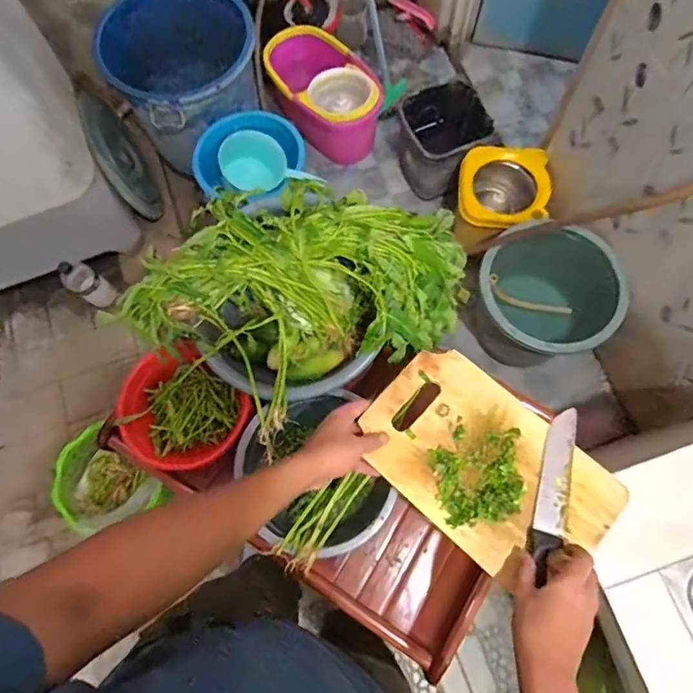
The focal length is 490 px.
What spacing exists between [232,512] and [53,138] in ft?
3.38

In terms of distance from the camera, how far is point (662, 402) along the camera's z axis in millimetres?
1151

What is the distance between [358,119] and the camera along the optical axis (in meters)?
1.57

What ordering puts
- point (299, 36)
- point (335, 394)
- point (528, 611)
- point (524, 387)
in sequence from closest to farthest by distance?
point (528, 611) → point (335, 394) → point (524, 387) → point (299, 36)

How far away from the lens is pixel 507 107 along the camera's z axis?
5.535ft

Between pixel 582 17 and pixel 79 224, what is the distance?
1.72 metres

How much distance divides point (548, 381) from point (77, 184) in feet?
4.41

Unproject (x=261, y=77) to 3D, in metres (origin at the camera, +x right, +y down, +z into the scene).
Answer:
(-0.283, -0.897, 1.644)

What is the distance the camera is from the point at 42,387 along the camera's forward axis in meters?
1.46

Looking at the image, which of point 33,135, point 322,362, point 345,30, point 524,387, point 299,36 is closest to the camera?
point 322,362

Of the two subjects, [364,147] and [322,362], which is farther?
[364,147]

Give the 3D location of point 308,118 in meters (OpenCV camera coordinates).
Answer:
(-0.122, -0.738, 1.598)

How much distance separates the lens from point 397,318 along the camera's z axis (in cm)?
68.8

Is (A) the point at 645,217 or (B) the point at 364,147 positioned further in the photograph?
(B) the point at 364,147

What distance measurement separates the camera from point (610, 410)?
1357 millimetres

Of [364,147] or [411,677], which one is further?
[364,147]

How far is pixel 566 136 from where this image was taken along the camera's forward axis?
1.25 metres

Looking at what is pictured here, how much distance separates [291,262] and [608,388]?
42.06 inches

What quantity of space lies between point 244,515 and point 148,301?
38.3cm

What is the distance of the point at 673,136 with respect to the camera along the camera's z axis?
95.3 centimetres

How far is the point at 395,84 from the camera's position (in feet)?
5.58

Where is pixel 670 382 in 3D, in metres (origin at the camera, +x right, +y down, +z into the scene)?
(0.739, 0.082, 1.125)

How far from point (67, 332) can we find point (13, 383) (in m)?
0.22
